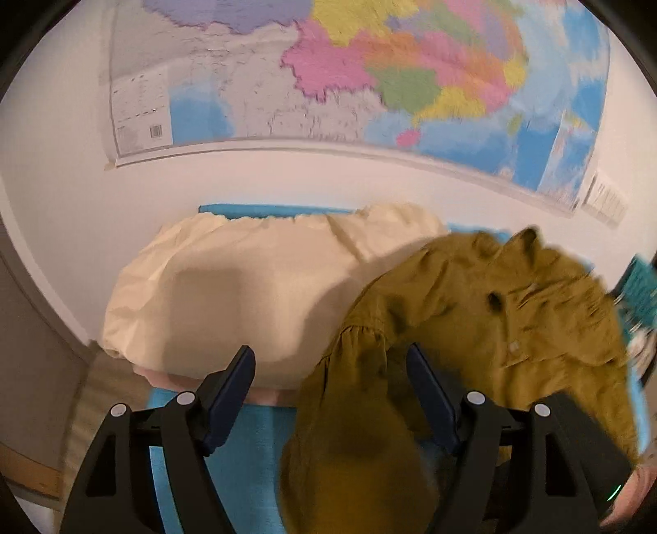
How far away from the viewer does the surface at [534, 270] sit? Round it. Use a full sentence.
From where the picture was taken, the surface at [534, 270] is about 36 cm away.
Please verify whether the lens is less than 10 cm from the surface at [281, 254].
No
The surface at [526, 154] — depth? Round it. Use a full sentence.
Relative to the camera, the surface at [526, 154] sits at a depth of 29 cm.
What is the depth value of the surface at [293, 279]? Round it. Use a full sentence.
In this image, the depth of the surface at [293, 279] is roughly 24 cm.
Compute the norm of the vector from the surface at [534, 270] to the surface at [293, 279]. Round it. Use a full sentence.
Taking depth into account, the surface at [534, 270] and the surface at [293, 279] are 44 cm apart.
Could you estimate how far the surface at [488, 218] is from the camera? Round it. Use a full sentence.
Relative to the camera, the surface at [488, 218] sits at a depth of 40 cm.
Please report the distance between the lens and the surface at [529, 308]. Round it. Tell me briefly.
The camera depth at the surface at [529, 308] is 29 cm.
